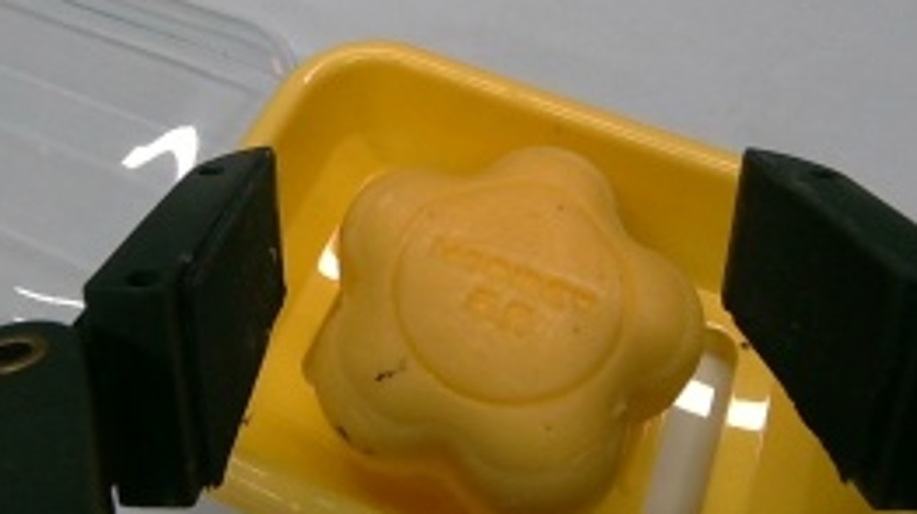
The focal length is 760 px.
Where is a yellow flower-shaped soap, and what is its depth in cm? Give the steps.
Location: (505, 330)
Edge pixels: (340, 246), (678, 391)
Apparent size = sqrt((678 - 340)^2 + (391 - 246)^2) = 368 px
Actual size: about 6.0 cm
Depth = focal length * actual size / apparent size = 760 * 6.0 / 368 = 12.4 cm
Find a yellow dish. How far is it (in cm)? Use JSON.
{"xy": [435, 106], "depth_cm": 16.0}
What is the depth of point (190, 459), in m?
0.070
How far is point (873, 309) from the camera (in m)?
0.073
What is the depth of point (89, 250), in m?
0.175
